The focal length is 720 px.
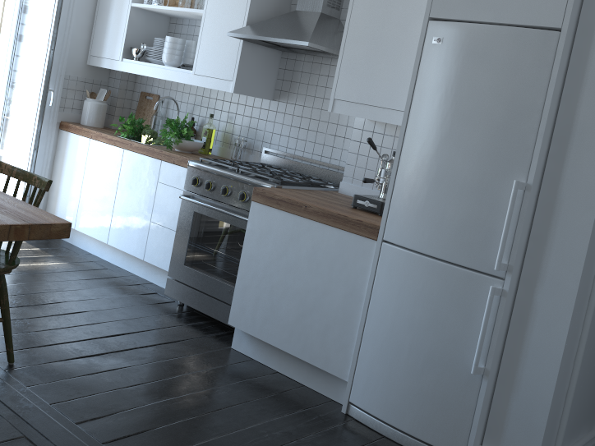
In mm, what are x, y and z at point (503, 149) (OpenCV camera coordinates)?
(817, -295, 2878)

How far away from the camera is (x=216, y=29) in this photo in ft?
14.9

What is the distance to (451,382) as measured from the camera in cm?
303

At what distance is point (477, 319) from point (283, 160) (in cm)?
204

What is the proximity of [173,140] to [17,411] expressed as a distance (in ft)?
7.74

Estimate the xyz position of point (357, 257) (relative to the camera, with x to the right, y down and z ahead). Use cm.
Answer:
(27, 16, 333)

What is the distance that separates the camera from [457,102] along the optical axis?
2987 mm

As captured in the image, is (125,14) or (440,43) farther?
(125,14)

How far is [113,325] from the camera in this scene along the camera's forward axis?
12.7 feet

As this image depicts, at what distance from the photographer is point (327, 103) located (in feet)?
14.6

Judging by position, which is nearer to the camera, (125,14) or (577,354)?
(577,354)

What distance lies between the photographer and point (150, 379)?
3.30 m

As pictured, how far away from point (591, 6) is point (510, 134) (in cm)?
57

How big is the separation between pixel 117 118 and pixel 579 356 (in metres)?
3.88

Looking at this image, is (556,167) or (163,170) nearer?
(556,167)

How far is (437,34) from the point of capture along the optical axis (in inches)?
120

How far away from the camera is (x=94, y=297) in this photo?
4.27m

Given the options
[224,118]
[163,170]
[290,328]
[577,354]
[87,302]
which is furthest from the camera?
[224,118]

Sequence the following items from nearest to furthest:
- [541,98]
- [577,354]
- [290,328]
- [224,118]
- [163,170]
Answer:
[541,98] → [577,354] → [290,328] → [163,170] → [224,118]

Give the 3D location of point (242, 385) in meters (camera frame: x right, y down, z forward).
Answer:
(-0.26, 0.75, 3.44)

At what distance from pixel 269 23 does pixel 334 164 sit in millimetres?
941

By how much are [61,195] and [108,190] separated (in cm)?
57

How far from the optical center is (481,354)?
2962 mm
